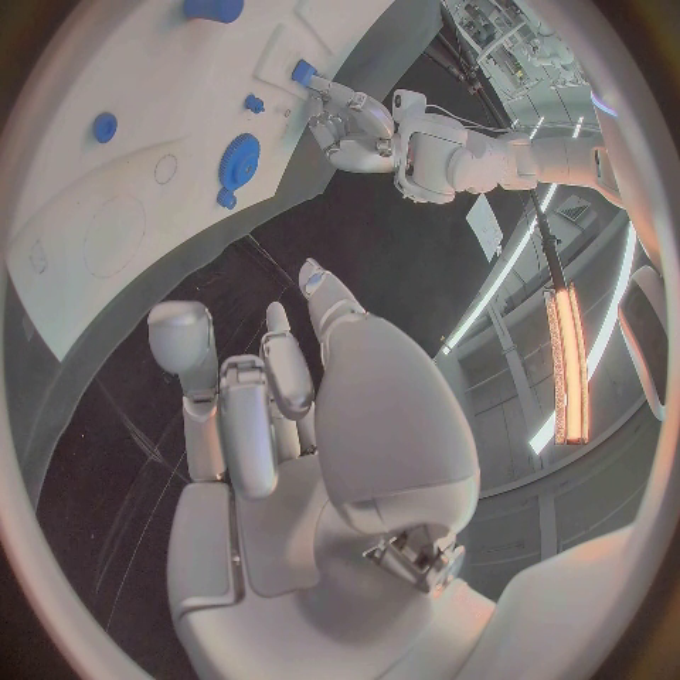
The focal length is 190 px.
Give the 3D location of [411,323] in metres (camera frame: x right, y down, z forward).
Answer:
(0.443, -0.074, 1.023)

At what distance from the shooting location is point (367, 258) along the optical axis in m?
0.910

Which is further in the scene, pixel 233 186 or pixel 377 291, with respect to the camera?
pixel 377 291

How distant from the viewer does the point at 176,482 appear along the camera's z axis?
449mm

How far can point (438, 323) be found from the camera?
102.0 centimetres

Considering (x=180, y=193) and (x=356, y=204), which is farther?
(x=356, y=204)

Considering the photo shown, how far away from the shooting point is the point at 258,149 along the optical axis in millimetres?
177

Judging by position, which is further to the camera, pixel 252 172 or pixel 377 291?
pixel 377 291

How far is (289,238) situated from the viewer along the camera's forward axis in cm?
87.3

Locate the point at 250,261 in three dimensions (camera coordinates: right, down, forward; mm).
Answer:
(-393, -299, 826)

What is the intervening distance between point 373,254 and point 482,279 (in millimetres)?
702

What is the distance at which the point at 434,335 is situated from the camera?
1.045 m

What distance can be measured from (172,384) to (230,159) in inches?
25.51

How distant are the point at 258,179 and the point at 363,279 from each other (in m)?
0.752

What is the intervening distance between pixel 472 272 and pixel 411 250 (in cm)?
41.5

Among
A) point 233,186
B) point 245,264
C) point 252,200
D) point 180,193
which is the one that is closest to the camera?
point 180,193

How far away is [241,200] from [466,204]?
1.099 m

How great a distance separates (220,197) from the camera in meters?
0.188

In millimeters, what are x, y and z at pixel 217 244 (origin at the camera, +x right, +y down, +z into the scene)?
(-193, -128, 270)

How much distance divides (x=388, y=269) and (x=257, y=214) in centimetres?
73.8

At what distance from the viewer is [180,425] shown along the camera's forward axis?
513mm

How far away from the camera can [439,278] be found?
0.929 meters

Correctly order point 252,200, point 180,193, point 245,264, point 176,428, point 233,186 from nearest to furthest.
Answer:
point 180,193
point 233,186
point 252,200
point 176,428
point 245,264
